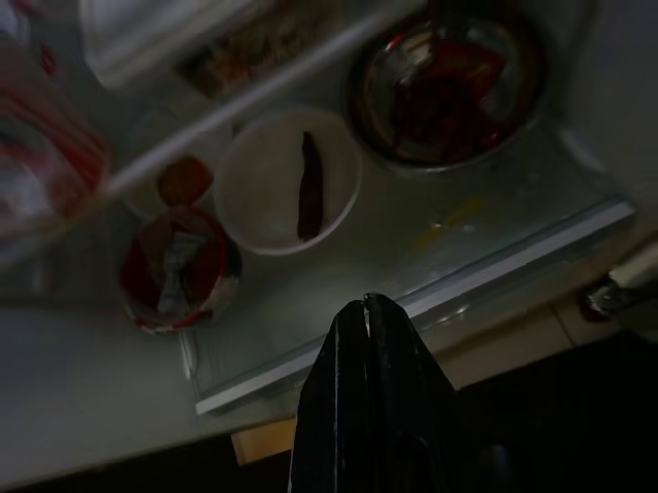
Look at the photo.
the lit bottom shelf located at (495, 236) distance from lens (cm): 35.8
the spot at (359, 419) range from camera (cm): 6.9
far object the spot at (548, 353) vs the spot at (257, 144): spot at (548, 353)
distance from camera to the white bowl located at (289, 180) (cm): 42.0
